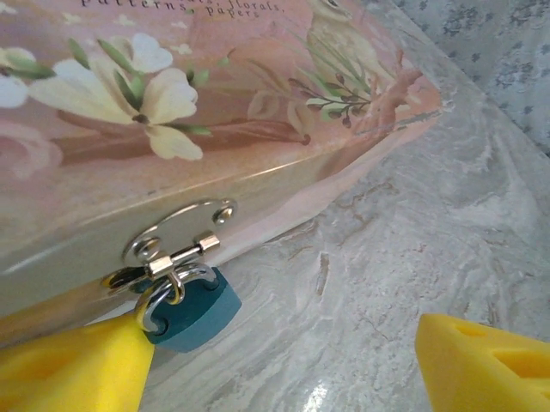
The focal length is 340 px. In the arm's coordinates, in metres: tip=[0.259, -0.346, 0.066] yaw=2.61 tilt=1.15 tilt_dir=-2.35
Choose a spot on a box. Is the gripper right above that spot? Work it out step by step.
Box: at (215, 103)
Where the gripper would land: (222, 366)
Error right in the image ≈ -0.038 m
Error up in the image ≈ 0.032 m
Image right, in the arm's axes = (cos(yaw), sin(yaw)) = (cos(2.61), sin(2.61)) = (-0.862, 0.507)
Image up, in the arm's axes = (-sin(yaw), cos(yaw)) = (-0.507, -0.862)
Move = error right * image right + error up * image up = -0.038 * (-0.862, 0.507) + 0.032 * (-0.507, -0.862) = (0.017, -0.047) m
Goal = tip + move = (0.259, -0.346) + (0.017, -0.047) = (0.276, -0.393) m
Length of the move = sqrt(0.017^2 + (-0.047)^2) = 0.050 m
Lined up (within 0.02 m)? 0.050 >= 0.02, so no
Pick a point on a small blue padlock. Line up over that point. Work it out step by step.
Small blue padlock: at (196, 309)
Where the gripper would land: (222, 366)
Error right in the image ≈ -0.025 m
Error up in the image ≈ 0.003 m
Image right, in the arm's axes = (cos(yaw), sin(yaw)) = (cos(2.61), sin(2.61)) = (-0.862, 0.507)
Image up, in the arm's axes = (-sin(yaw), cos(yaw)) = (-0.507, -0.862)
Move = error right * image right + error up * image up = -0.025 * (-0.862, 0.507) + 0.003 * (-0.507, -0.862) = (0.020, -0.015) m
Goal = tip + move = (0.259, -0.346) + (0.020, -0.015) = (0.279, -0.361) m
Length of the move = sqrt(0.020^2 + (-0.015)^2) = 0.025 m
Lined up before moving (within 0.02 m)? 0.025 >= 0.02, so no
